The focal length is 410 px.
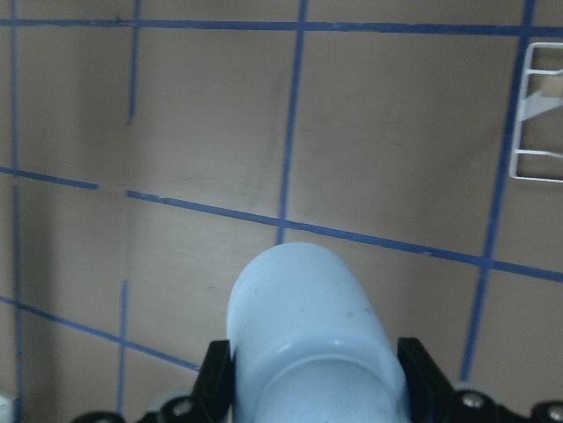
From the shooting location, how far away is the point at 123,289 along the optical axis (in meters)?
0.636

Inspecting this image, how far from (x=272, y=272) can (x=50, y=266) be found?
65.7 cm

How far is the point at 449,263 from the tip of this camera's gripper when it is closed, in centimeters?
34.3

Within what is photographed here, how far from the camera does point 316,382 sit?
115 millimetres

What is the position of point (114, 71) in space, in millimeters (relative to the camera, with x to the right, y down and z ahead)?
(-244, -202, 591)

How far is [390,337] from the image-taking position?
491 mm

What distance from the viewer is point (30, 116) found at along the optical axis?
2.177 ft

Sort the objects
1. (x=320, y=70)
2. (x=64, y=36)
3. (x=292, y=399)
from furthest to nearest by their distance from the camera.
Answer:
(x=64, y=36), (x=320, y=70), (x=292, y=399)

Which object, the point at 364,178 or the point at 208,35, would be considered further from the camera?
the point at 208,35

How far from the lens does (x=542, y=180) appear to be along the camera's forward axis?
1.357 feet

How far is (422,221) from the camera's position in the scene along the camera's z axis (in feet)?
1.514

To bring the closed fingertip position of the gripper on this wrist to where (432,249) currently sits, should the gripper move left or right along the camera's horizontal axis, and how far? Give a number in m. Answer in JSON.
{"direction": "right", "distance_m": 0.156}

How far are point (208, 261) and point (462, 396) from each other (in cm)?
48.8

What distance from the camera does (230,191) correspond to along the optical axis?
1.795ft

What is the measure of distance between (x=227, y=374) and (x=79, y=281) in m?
0.619

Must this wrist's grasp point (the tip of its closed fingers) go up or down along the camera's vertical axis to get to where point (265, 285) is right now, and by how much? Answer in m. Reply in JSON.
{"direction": "up", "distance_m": 0.029}

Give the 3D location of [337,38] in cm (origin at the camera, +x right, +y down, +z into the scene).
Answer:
(6.2, -19.9, 47.1)

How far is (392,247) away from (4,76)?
677mm

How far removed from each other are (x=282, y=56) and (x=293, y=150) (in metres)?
0.113

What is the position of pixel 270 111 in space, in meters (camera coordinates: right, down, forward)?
(-0.016, -0.125, 0.512)

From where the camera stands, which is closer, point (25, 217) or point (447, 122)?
point (447, 122)

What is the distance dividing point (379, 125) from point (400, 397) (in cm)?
38.2

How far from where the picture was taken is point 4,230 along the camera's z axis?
72.1 centimetres

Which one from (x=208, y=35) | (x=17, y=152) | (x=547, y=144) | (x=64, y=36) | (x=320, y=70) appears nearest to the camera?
(x=547, y=144)

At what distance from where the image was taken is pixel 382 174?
47.2 cm

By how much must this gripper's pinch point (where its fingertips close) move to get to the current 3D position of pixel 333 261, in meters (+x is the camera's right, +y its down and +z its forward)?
(0.010, -0.037, 0.013)

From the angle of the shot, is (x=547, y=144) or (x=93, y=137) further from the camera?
(x=93, y=137)
